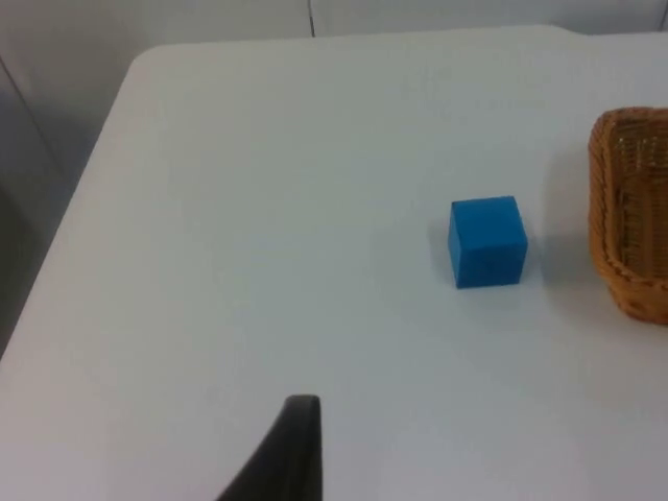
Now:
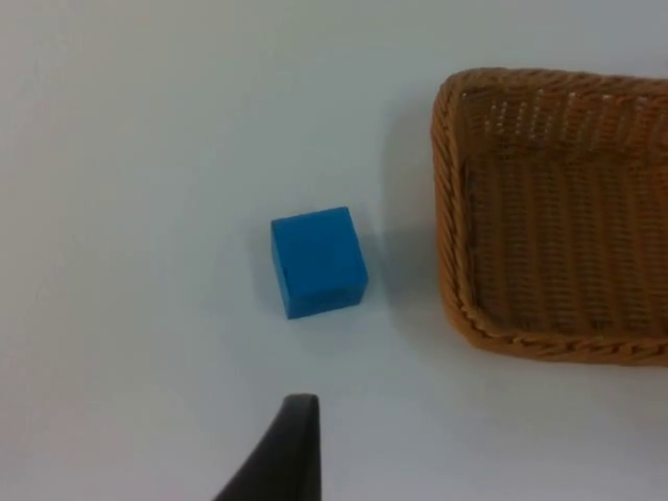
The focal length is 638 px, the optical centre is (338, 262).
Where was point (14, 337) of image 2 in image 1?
[251, 278]
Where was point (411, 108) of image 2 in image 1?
[572, 153]
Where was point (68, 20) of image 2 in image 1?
[312, 94]
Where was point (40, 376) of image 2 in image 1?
[266, 304]
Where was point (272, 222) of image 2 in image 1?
[453, 203]
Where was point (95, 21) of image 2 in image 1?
[330, 95]
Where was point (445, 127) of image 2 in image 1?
[600, 142]
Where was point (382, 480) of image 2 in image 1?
[532, 410]
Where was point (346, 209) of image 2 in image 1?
[512, 197]
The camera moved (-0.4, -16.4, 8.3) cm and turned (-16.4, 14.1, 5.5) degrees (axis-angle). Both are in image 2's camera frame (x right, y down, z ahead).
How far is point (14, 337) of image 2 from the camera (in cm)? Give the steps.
Same point in image 1: (251, 278)
Lens distortion: small
Without the rotation = (251, 278) rotated by (16.4, -14.1, -5.5) degrees = (68, 103)
Shift in y = 103 - 337 = -234 px
Pixels from centre = 103 - 262 = -159 px
Depth = (focal length × move down - pixels from centre × move ahead) / shift = (638 × (-16.4) - (-159) × 8.3) / (-234) = (-10463.2 - (-1319.7)) / (-234) = -9143.5 / (-234) = 39.1 cm
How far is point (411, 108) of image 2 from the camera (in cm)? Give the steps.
Same point in image 1: (572, 153)
Lens distortion: small
Without the rotation = (572, 153) rotated by (16.4, -14.1, -5.5) degrees = (398, -54)
Shift in y = -54 - 108 = -162 px
Pixels from centre = -54 - 262 = -316 px
Depth = (focal length × move down - pixels from centre × move ahead) / shift = (638 × (-16.4) - (-316) × 8.3) / (-162) = (-10463.2 - (-2622.8)) / (-162) = -7840.4 / (-162) = 48.4 cm
